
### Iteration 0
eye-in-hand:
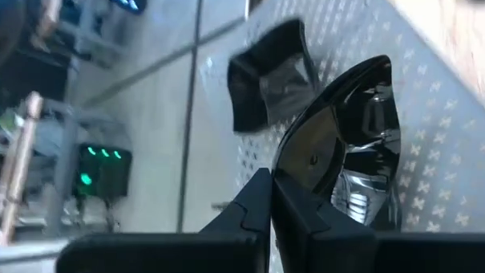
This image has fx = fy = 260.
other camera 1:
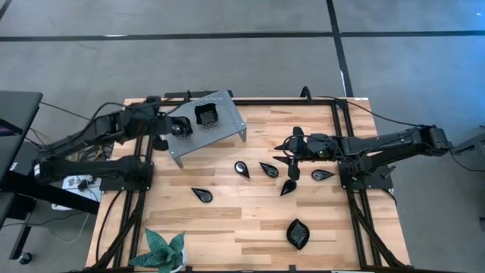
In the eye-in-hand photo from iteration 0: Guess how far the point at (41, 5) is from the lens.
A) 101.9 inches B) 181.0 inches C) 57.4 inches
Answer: A) 101.9 inches

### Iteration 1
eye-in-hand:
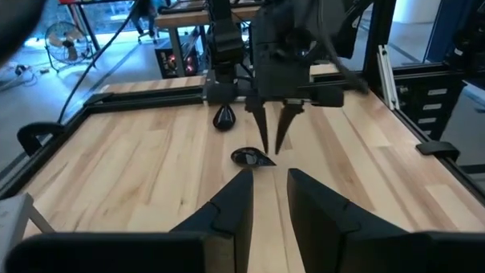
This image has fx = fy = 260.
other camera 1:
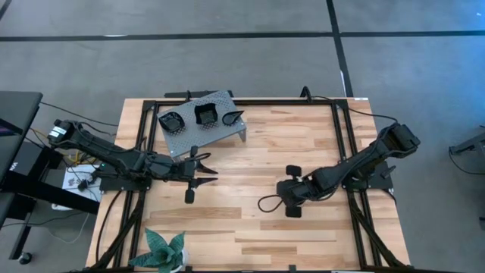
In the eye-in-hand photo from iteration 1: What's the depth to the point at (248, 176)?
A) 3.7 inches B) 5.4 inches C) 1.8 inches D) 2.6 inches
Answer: A) 3.7 inches
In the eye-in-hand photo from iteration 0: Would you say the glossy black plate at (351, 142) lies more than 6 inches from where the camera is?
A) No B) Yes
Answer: A) No
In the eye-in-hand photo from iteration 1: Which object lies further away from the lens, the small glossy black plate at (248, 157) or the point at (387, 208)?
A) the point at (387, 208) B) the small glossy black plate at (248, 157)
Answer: B) the small glossy black plate at (248, 157)
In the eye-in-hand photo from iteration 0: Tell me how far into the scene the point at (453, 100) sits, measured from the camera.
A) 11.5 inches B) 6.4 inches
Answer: B) 6.4 inches
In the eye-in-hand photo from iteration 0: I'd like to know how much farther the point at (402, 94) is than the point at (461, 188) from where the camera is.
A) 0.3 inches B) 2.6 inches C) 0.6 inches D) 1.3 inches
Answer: D) 1.3 inches
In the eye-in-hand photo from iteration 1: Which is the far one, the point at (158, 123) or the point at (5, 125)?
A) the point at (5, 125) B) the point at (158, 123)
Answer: A) the point at (5, 125)
